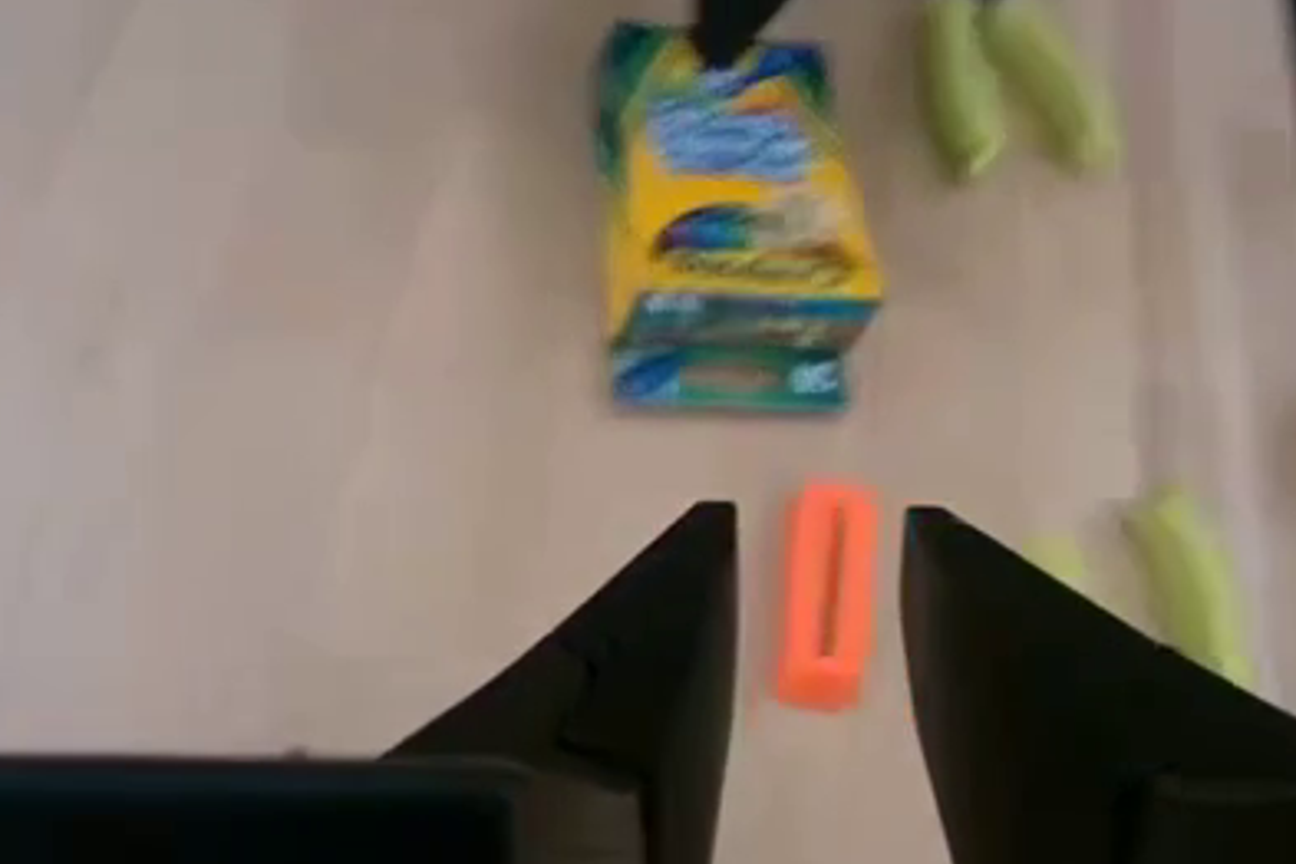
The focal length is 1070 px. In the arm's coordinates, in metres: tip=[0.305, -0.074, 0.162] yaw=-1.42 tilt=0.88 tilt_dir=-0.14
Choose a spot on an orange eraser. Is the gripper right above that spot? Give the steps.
Orange eraser: at (826, 648)
Spot straight below the gripper: (519, 760)
Gap right in the image: about 0.075 m
Gap up in the image: about 0.030 m
Image right, in the arm's axes = (cos(yaw), sin(yaw)) = (cos(-1.42), sin(-1.42)) = (0.150, -0.989)
Image up, in the arm's axes = (-sin(yaw), cos(yaw)) = (0.989, 0.150)
Move = gap right * image right + gap up * image up = 0.075 * (0.150, -0.989) + 0.030 * (0.989, 0.150) = (0.041, -0.070) m
Target = tip + move = (0.305, -0.074) + (0.041, -0.070) = (0.346, -0.144) m
Distance to move = sqrt(0.041^2 + (-0.070)^2) = 0.081 m
Lined up (within 0.02 m)? 0.081 >= 0.02, so no
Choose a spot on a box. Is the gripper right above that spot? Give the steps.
Box: at (740, 248)
Spot straight below the gripper: (519, 760)
Gap right in the image: about 0.039 m
Gap up in the image: about 0.125 m
Image right, in the arm's axes = (cos(yaw), sin(yaw)) = (cos(-1.42), sin(-1.42)) = (0.150, -0.989)
Image up, in the arm's axes = (-sin(yaw), cos(yaw)) = (0.989, 0.150)
Move = gap right * image right + gap up * image up = 0.039 * (0.150, -0.989) + 0.125 * (0.989, 0.150) = (0.129, -0.020) m
Target = tip + move = (0.305, -0.074) + (0.129, -0.020) = (0.434, -0.094) m
Distance to move = sqrt(0.129^2 + (-0.020)^2) = 0.131 m
Lined up (within 0.02 m)? 0.131 >= 0.02, so no
